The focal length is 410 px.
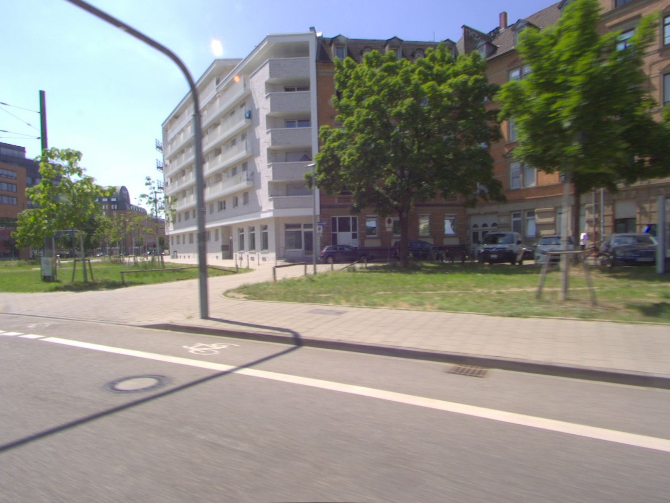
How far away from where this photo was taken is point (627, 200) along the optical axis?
90.9 ft

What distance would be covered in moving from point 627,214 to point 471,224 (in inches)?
463

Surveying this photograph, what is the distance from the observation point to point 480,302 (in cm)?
981

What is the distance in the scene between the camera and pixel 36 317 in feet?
33.6

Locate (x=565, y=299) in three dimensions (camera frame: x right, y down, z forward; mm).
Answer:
(4860, 989, 8892)

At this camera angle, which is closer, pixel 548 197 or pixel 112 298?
pixel 112 298

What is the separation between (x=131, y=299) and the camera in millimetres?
12370

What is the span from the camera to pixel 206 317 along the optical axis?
8.79 m

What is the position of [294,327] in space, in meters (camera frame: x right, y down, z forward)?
(-0.77, 1.37, 7.61)

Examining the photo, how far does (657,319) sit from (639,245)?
12.5m

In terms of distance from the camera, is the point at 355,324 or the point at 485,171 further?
the point at 485,171

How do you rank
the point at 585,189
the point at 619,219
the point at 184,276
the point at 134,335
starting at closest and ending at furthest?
the point at 134,335 → the point at 585,189 → the point at 184,276 → the point at 619,219

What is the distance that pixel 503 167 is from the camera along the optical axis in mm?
34418

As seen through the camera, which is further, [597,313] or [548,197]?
[548,197]

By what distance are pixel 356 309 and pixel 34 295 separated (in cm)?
1221

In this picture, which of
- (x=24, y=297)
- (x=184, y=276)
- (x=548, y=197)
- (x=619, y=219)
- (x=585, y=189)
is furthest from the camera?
(x=548, y=197)

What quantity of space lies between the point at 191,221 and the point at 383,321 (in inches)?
2046

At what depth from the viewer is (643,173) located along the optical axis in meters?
15.6

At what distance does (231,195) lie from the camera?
42962mm

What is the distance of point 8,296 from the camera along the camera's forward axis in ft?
46.4

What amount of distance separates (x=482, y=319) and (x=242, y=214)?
35.2 metres

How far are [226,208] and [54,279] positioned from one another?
986 inches

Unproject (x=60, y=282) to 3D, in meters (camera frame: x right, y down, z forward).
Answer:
(-13.10, 1.41, 19.06)
